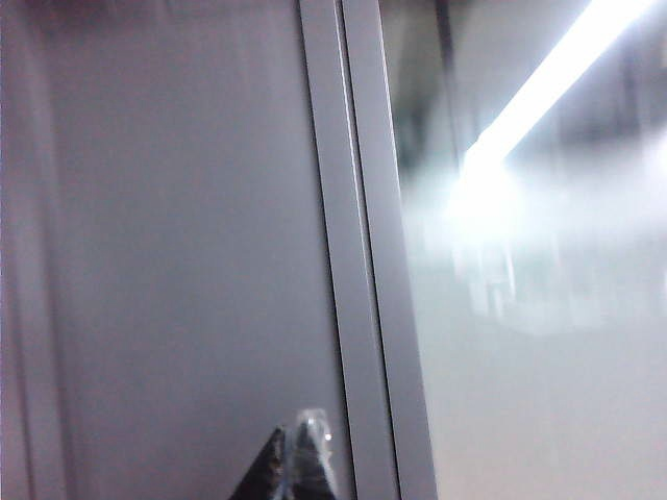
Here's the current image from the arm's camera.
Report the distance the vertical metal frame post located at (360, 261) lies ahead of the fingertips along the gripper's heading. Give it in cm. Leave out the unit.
20.5
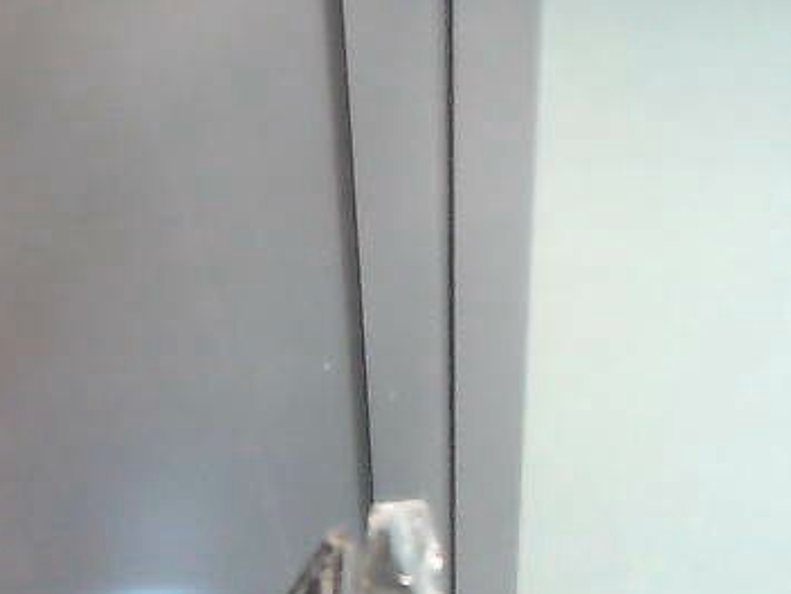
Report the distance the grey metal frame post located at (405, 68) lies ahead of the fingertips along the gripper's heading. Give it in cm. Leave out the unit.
18.9
